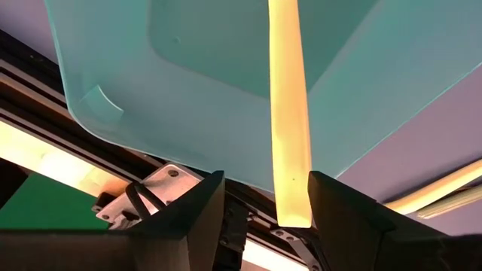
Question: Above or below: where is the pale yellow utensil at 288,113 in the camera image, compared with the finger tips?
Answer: Above.

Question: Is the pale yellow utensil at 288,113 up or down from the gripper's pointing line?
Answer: Up.

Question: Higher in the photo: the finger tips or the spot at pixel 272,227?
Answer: The finger tips.

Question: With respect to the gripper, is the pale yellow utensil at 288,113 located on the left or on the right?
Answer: Right.

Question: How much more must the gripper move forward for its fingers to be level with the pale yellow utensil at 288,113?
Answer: 11 mm.

